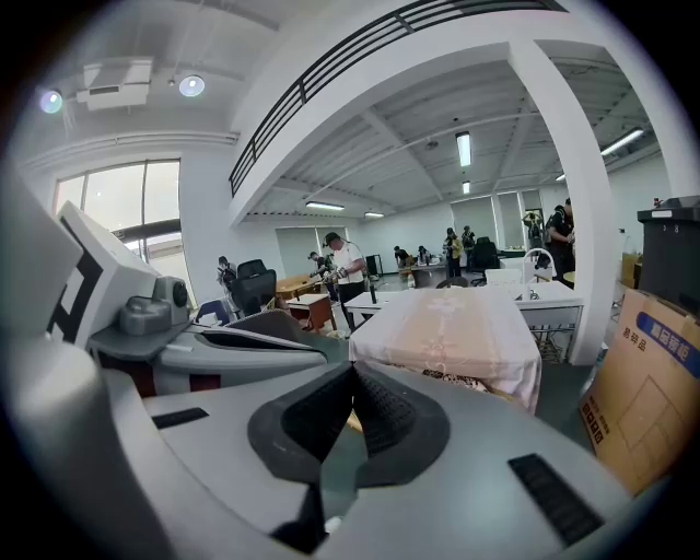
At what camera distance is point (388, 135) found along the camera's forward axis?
1689 millimetres

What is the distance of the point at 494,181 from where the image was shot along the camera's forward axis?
132.22 inches

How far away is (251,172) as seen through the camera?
2.244m

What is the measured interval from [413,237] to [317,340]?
4549mm

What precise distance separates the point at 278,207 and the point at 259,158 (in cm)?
171.1

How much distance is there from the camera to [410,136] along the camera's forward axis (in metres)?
1.912

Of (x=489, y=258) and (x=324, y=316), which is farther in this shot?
(x=489, y=258)

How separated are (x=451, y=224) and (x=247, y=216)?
568.1 centimetres

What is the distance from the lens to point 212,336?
9.6 centimetres

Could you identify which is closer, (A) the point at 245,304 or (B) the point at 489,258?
(A) the point at 245,304

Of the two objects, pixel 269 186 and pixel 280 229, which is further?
pixel 280 229

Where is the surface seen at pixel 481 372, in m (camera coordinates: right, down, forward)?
(0.340, 0.244, 0.337)

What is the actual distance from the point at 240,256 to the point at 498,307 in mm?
4465

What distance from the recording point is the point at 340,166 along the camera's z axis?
8.363 ft

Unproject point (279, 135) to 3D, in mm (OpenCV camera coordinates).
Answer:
(-972, -1918, 1644)

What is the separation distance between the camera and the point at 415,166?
8.921 ft

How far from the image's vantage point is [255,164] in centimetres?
212.4

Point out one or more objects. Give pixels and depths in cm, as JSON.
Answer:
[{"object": "desk", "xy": [448, 327], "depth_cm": 52.4}]
